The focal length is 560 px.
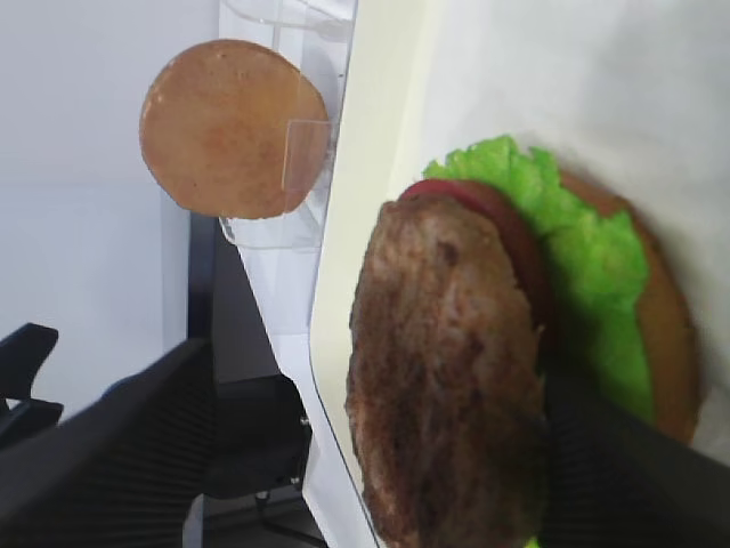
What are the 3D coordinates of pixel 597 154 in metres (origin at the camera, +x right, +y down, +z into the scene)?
(0.056, -0.025, 0.136)

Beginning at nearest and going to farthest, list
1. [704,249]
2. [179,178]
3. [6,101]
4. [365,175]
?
[704,249], [365,175], [179,178], [6,101]

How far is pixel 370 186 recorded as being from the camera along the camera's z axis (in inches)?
9.69

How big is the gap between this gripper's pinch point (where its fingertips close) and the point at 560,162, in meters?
0.076

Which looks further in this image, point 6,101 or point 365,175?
point 6,101

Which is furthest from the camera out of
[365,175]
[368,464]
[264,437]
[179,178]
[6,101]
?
[6,101]

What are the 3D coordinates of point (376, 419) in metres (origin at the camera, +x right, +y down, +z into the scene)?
(0.002, 0.040, 0.137)

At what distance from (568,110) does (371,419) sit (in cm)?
9.3

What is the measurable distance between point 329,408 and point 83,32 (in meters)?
0.577

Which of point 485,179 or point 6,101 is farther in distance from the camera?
point 6,101

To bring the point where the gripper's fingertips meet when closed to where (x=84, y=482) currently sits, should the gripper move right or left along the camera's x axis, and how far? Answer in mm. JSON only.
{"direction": "left", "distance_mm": 33}

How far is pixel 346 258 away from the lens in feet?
0.867

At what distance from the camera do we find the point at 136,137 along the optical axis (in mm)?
705

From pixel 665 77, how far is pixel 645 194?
0.025m

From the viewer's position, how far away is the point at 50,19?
2.029 feet

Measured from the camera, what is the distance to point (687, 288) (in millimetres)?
116

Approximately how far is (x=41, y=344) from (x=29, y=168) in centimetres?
39.6

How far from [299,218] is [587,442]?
0.815 ft

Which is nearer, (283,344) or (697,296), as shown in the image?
(697,296)

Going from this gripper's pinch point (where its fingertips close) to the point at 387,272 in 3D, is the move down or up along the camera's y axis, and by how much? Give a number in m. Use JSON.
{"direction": "up", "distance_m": 0.021}

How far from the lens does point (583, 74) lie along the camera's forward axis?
5.47 inches

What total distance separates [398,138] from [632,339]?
0.152 m

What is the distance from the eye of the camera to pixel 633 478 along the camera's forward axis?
72 millimetres

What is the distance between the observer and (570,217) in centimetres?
11.9

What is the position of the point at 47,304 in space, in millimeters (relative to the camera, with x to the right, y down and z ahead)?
(-564, 83, 987)

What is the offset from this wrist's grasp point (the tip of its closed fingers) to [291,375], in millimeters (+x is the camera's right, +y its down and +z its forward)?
(-58, 66, 306)

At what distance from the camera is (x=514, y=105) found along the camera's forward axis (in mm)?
164
